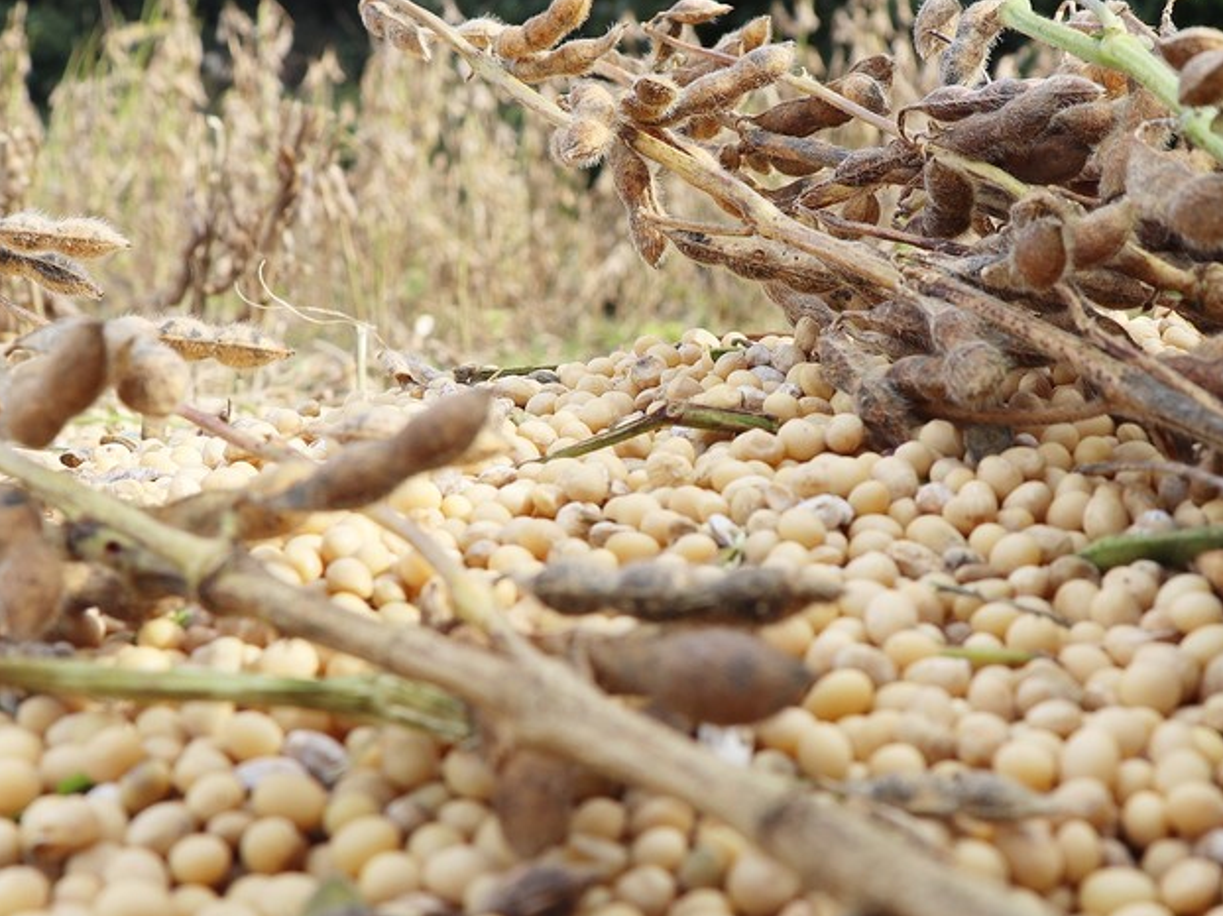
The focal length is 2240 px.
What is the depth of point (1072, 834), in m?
0.331
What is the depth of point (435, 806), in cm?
33.8
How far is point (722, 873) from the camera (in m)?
0.322
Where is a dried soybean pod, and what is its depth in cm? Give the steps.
Position in the image: (700, 671)
Edge pixels: (584, 657), (809, 687)
Size in pixels = sqrt((809 - 584)^2 + (687 - 657)^2) = 227 px
Real size: about 3.1 cm
Distance from the camera = focal length * real size / size in pixels = 2240 * 3.1 / 227 = 30.6 cm
